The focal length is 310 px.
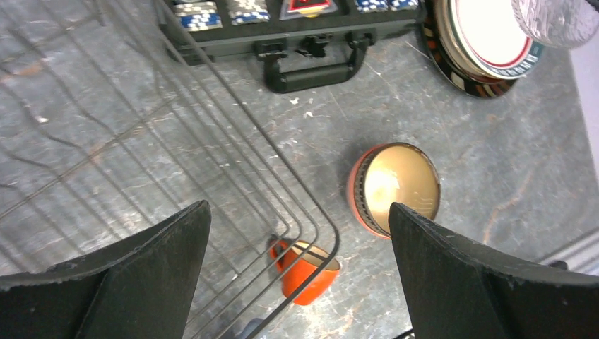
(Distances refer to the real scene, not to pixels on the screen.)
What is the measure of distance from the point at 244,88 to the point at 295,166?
0.115 meters

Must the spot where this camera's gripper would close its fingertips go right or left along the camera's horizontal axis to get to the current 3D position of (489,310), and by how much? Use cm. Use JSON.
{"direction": "right", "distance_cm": 4.5}

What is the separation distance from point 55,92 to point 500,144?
0.628 m

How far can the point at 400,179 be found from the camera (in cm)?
39.4

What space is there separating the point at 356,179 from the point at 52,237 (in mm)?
315

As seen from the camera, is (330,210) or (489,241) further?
(489,241)

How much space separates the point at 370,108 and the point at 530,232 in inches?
14.90

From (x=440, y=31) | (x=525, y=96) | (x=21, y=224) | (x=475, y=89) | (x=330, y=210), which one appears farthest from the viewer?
(x=525, y=96)

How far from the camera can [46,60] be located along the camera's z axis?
0.996 ft

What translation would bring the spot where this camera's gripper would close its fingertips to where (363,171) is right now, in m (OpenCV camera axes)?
(0.067, -0.017, 0.188)

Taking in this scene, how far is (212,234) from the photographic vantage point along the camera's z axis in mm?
350

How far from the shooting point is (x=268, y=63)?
33.9 cm

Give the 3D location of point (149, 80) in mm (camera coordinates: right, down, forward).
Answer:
(-171, -100, 335)

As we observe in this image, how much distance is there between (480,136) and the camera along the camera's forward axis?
1.662ft

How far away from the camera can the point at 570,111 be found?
0.596 m

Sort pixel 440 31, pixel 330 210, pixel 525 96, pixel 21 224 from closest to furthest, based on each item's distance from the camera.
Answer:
pixel 21 224 → pixel 330 210 → pixel 440 31 → pixel 525 96

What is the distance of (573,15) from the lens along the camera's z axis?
361 mm

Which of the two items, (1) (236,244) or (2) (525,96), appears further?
(2) (525,96)

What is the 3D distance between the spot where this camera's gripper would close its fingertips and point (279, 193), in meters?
0.234

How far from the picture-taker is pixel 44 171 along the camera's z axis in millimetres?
298

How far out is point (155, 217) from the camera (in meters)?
0.330

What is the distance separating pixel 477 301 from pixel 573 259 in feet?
2.267

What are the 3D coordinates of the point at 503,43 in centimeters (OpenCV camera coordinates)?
(31.1, -19.9, 47.3)

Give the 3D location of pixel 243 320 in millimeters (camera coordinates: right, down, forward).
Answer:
(-72, 177, 357)

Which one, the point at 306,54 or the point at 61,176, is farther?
the point at 306,54

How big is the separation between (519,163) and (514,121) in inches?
2.93

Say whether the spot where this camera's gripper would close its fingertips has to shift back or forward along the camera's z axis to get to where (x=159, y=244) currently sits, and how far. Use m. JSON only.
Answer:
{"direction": "back", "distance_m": 0.054}
